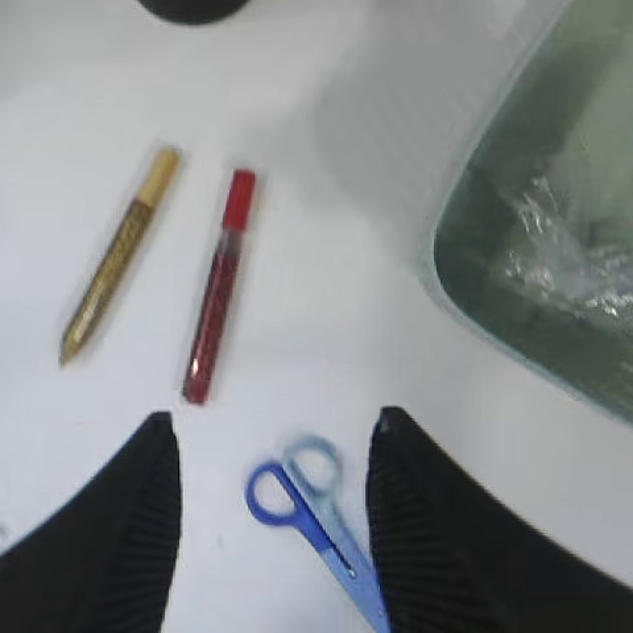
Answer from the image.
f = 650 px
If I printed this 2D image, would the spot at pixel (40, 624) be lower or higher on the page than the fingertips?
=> Lower.
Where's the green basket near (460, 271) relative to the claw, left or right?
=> Right.
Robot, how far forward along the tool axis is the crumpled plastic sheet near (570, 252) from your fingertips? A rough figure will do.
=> 18 cm.
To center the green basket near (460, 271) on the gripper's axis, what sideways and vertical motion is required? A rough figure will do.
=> Right by 10 cm; down by 6 cm.
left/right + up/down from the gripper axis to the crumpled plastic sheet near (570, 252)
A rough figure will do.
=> Right by 14 cm; down by 4 cm.
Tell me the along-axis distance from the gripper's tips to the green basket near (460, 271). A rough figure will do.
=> 21 cm.
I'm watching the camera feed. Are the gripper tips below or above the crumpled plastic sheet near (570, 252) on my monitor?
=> Below.
